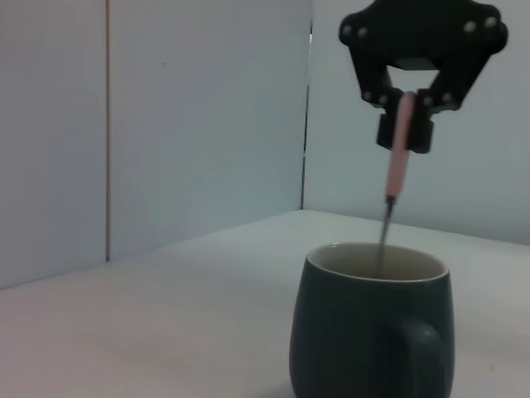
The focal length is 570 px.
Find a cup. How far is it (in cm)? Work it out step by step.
Location: (371, 344)
Edges: (293, 324), (453, 324)
Size in pixels = 453 - 293 = 160 px
True size ≈ 8.4 cm
Depth = focal length · true size / size in pixels = 570 · 8.4 / 160 = 29.9 cm
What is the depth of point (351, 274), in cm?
34.5
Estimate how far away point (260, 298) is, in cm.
51.6
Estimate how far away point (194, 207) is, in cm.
71.8
